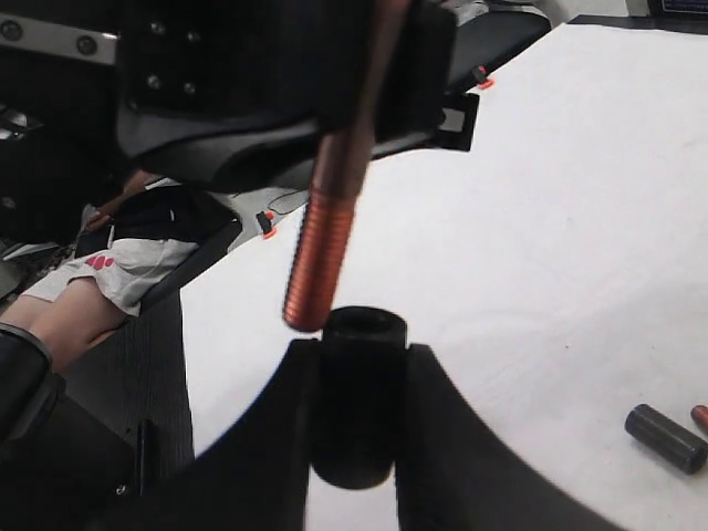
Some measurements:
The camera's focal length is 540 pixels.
Give me the direct distance from the spot at pixel (x=172, y=407) to the spot at pixel (x=228, y=147).
[A] 121.3 cm
[B] 44.3 cm
[C] 73.3 cm

B

Please tell me the depth of the sleeve at (x=360, y=382) as seen from the camera.
[A] 2.8 cm
[B] 10.7 cm
[C] 1.4 cm
[D] 5.4 cm

B

how far is it the spot at pixel (x=542, y=211) to the sleeve at (x=360, y=382)
[A] 36.7 cm
[B] 51.7 cm

A

How far do you reckon the spot at pixel (x=128, y=292) is from the spot at pixel (x=63, y=147)?
[A] 123.5 cm
[B] 248.2 cm

A

How far away from the viewer does the spot at pixel (x=228, y=147) sit?
[A] 11.8 cm
[B] 8.1 cm

A

which is nearer, the spot at pixel (x=128, y=292) or the spot at pixel (x=52, y=444)
[A] the spot at pixel (x=52, y=444)
[B] the spot at pixel (x=128, y=292)

A

For my depth test, please say which of the spot at pixel (x=63, y=147) and the spot at pixel (x=172, y=407) is the farther object.
[A] the spot at pixel (x=172, y=407)
[B] the spot at pixel (x=63, y=147)

A

